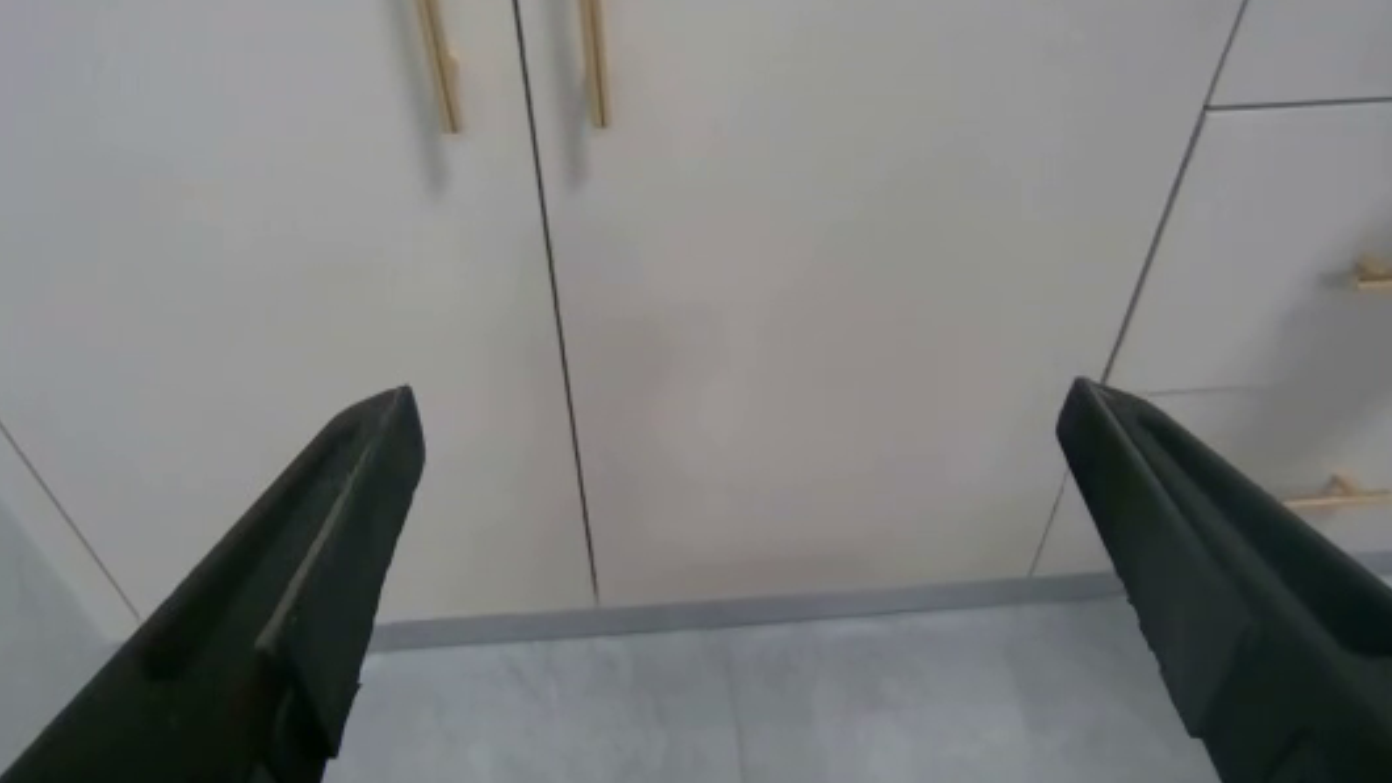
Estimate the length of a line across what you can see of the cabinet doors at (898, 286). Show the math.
True size ≈ 41.2 cm
Edge pixels: (563, 286), (1135, 286)
Size in the image = 1135 − 563 = 572 px
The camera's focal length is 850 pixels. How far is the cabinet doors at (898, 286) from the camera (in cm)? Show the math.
Depth = focal length × true size ÷ size in the image = 850 × 41.2 ÷ 572 = 61.2 cm
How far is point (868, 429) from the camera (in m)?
0.688
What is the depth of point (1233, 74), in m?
0.511
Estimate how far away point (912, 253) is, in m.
0.577
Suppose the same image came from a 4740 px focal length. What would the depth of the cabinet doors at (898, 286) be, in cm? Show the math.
Depth = focal length × true size ÷ size in the image = 4740 × 41.2 ÷ 572 = 341.4 cm
